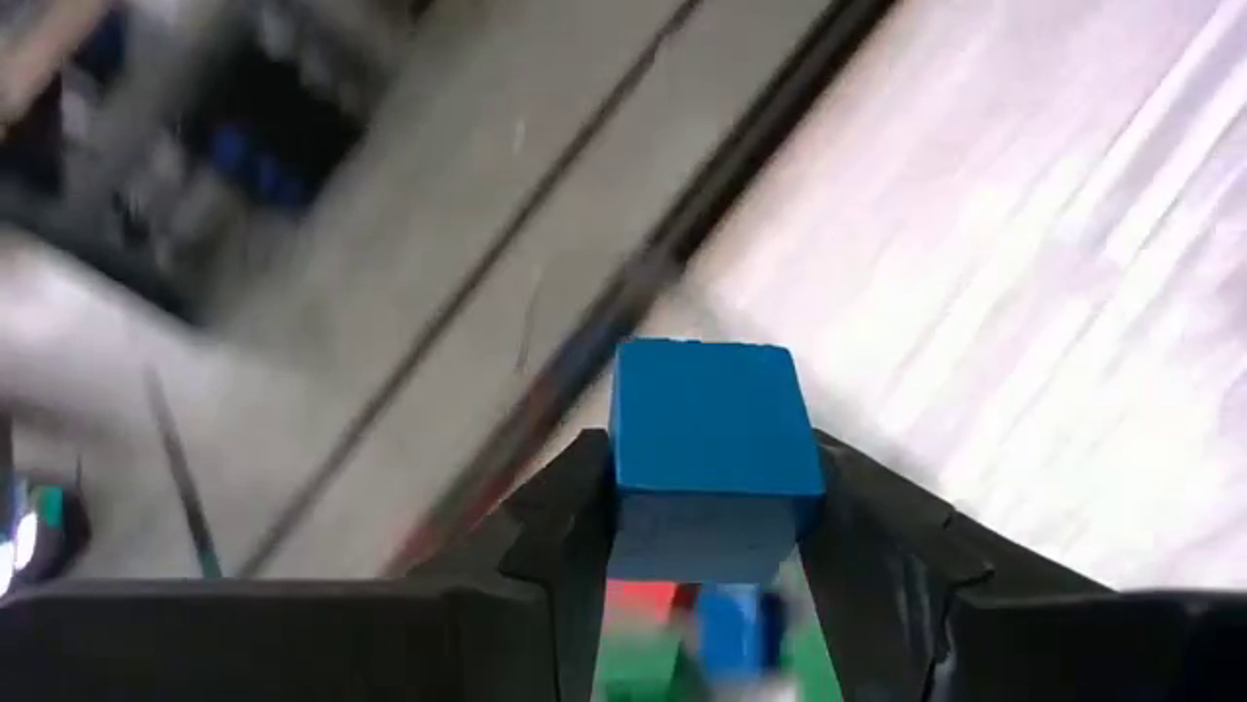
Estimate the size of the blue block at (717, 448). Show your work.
True size ≈ 4.0 cm
Opposite edges: (716, 582), (719, 344)
Apparent size = √((719 − 716)² + (582 − 344)²) = 238 px
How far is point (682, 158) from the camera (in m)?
1.56
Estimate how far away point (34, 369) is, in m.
2.39
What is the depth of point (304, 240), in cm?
236.5
